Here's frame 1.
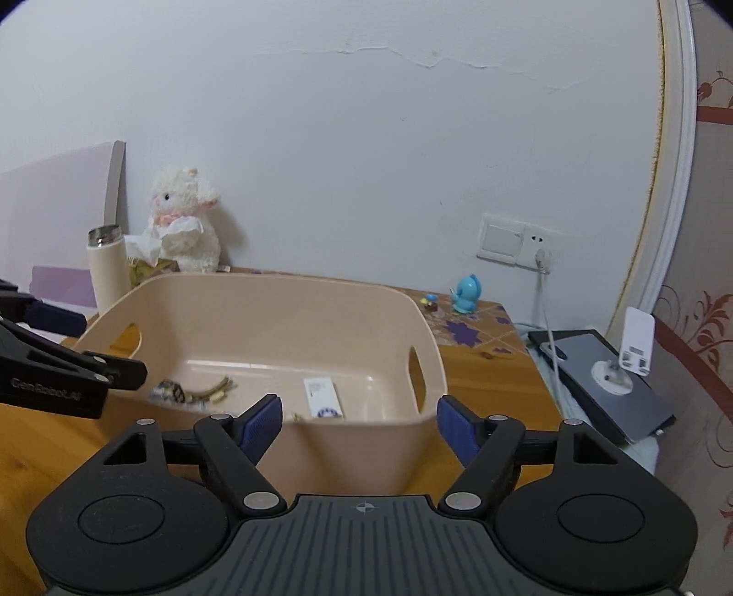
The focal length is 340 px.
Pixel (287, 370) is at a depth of 16 inches.
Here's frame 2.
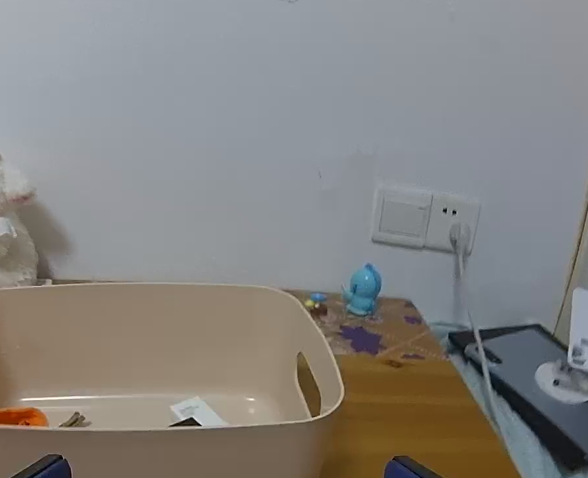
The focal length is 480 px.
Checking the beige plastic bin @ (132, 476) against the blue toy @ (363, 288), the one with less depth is the beige plastic bin.
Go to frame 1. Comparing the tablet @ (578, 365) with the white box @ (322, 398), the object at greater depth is the tablet.
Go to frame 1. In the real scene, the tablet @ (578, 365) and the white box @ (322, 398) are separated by 19 inches, point to point.
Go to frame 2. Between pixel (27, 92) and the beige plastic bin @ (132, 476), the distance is 24 inches.
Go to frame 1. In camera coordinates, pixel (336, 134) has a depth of 22 inches.
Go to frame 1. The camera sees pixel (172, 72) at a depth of 19 inches.
